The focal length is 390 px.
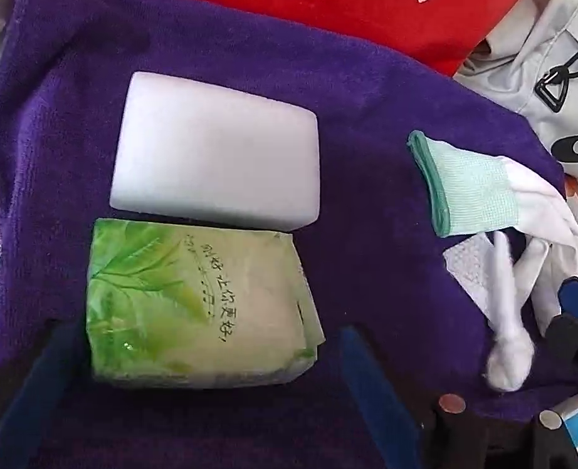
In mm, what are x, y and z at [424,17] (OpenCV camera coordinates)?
(86, -123, 191)

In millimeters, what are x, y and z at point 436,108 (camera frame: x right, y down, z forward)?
(100, -80, 233)

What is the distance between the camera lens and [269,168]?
146 mm

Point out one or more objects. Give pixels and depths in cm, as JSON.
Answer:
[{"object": "green tissue pack", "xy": [200, 305], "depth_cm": 11.6}, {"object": "mint cuff", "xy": [490, 188], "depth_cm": 21.5}, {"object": "white sponge block", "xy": [216, 149], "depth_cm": 13.6}, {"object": "purple towel", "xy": [213, 51], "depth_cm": 17.3}]

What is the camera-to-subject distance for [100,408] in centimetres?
9.9

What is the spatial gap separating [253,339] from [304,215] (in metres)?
0.056

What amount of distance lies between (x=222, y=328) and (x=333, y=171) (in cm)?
11.3

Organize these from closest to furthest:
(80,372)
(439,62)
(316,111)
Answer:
(80,372), (316,111), (439,62)

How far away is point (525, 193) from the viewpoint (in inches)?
8.08

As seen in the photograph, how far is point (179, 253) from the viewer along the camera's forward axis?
4.74 inches

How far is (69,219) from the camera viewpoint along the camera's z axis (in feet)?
0.373

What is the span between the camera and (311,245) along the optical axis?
17.8 cm

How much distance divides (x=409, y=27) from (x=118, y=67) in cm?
16.5

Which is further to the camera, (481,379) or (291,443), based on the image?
(481,379)

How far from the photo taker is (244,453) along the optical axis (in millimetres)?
105

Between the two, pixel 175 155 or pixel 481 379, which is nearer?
pixel 175 155

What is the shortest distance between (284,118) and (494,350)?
0.564ft

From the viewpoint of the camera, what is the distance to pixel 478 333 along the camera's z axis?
20.4cm
